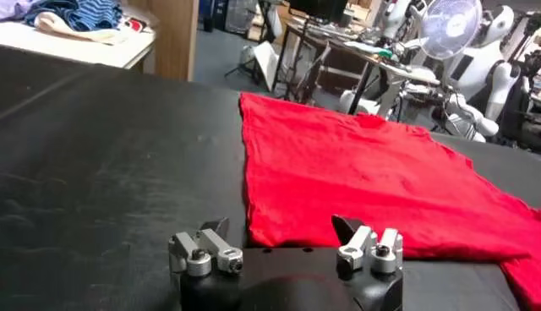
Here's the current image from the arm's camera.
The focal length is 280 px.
> Which is further off, the surface at (34, 98) or the surface at (494, 149)?
surface at (494, 149)
> How much depth separates the surface at (225, 98) from the surface at (260, 57) (mm)? Roughly is fine. Leave out the unit.
2650
> depth of the surface at (480, 215)
Report lengths in mm. Roughly is fine. Leave out the unit.
421
> How much distance separates the camera from the surface at (9, 132) (mm)? Roughly is fine. Leave out the unit.
322
> What's the depth to the surface at (16, 146) (mm)? Roughly is fine. Leave out the unit.
304
> Q: distance between the surface at (16, 146) and the surface at (480, 215) (mm)? Roughly is fine. Leave out the unit.
622
